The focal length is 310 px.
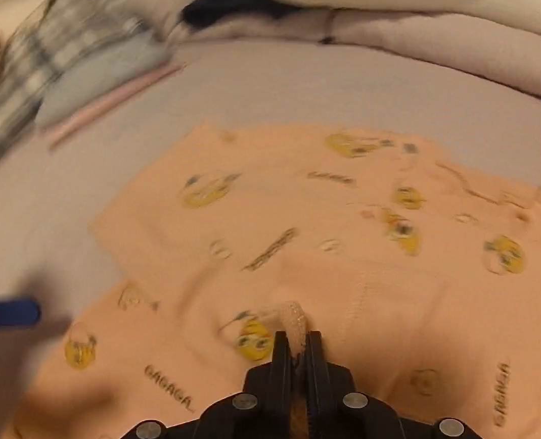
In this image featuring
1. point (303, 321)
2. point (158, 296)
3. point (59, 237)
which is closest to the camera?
point (303, 321)

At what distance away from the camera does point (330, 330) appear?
10.5cm

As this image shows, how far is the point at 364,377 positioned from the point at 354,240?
0.059m

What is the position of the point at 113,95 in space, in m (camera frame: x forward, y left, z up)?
(0.358, 0.215, 0.174)

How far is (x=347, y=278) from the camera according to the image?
11.6cm

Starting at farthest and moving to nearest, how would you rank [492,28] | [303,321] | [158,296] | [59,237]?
[492,28], [59,237], [158,296], [303,321]

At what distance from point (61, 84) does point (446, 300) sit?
534 mm

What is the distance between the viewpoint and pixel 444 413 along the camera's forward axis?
76mm

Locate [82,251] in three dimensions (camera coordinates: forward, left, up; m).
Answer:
(0.168, 0.119, -0.017)

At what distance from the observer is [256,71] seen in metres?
0.346

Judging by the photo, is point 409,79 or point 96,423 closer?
point 96,423

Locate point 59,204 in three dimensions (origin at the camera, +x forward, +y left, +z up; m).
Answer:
(0.219, 0.180, 0.018)

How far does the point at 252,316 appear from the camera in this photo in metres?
0.115

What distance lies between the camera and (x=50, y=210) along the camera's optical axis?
8.51 inches

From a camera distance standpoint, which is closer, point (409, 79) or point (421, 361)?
point (421, 361)

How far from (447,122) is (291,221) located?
0.160 meters

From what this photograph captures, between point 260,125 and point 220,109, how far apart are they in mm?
67

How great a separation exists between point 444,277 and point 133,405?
13.7 cm

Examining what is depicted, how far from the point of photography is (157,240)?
0.160m

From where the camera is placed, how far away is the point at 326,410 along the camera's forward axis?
0.065m

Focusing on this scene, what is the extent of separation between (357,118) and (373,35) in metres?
0.259

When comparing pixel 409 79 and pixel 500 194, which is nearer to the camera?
pixel 500 194

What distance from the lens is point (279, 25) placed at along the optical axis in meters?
0.443
